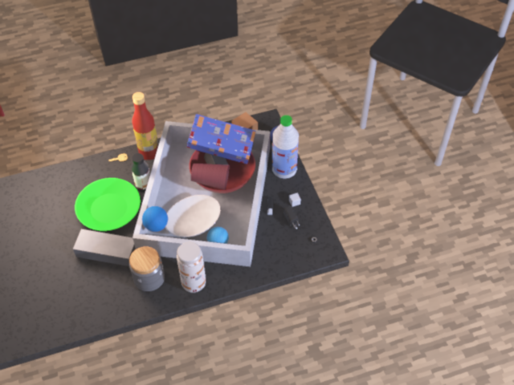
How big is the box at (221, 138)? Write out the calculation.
Physical span ≈ 17.1 cm
Opposite edges: (191, 130), (252, 147)
Span in the image = √((252 - 191)² + (147 - 130)²) = 63 px
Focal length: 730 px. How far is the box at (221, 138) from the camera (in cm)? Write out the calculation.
Depth = focal length · physical span / span in the image = 730 · 17.1 / 63 = 198.1 cm
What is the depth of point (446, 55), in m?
2.94
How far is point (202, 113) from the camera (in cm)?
338.3
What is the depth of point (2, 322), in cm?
178.8
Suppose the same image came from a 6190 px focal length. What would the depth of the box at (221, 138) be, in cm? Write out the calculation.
Depth = focal length · physical span / span in the image = 6190 · 17.1 / 63 = 1680.1 cm
